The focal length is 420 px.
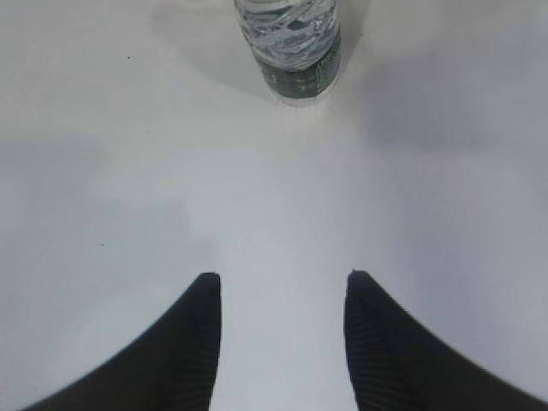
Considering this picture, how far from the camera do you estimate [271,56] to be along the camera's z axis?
24.8cm

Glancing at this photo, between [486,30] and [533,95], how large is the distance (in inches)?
2.37

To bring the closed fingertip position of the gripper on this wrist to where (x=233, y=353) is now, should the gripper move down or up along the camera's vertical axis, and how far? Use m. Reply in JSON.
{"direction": "down", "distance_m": 0.091}

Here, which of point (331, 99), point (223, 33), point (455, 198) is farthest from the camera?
point (223, 33)

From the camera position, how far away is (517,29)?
0.318 meters

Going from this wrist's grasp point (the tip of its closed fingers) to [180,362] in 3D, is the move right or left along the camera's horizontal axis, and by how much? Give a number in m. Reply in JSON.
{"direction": "left", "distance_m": 0.019}

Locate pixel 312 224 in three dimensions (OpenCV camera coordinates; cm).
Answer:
(2.9, 2.5, 32.5)

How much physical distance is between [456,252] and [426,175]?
5.9 centimetres

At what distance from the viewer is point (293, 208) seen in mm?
329

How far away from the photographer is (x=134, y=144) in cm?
35.9

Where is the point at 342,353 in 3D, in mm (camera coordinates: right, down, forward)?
(49, 118, 309)

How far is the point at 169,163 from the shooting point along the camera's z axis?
35.1 cm

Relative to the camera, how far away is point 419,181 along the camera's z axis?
1.035 ft

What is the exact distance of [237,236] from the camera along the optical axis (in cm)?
33.4

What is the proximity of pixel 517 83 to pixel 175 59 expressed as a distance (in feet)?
0.889

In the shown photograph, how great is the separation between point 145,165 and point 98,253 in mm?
83

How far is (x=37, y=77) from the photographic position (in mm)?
383

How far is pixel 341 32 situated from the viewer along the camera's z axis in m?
0.341

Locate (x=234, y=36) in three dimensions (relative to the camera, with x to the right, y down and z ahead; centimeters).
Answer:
(-3.4, -13.1, 35.7)

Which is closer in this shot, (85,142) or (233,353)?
(233,353)

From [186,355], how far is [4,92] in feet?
1.316

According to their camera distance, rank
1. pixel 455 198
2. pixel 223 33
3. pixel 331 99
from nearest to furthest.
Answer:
1. pixel 455 198
2. pixel 331 99
3. pixel 223 33

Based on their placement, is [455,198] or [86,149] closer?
[455,198]

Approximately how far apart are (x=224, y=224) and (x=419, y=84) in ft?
0.611

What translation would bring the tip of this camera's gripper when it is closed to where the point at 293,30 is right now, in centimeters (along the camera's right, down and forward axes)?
(0.7, -11.7, 10.3)

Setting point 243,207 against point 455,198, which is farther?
point 243,207

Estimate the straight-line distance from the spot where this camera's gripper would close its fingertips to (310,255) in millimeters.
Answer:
204
